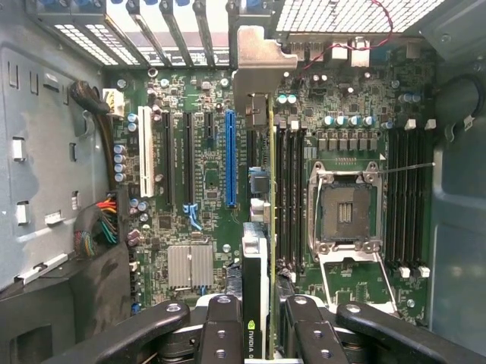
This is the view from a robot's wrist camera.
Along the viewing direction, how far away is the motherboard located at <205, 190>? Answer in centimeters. 29.8cm
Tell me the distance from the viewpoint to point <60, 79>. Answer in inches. 8.5in
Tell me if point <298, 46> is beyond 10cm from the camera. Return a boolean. true
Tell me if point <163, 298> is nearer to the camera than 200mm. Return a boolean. false
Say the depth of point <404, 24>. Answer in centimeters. 24.1cm
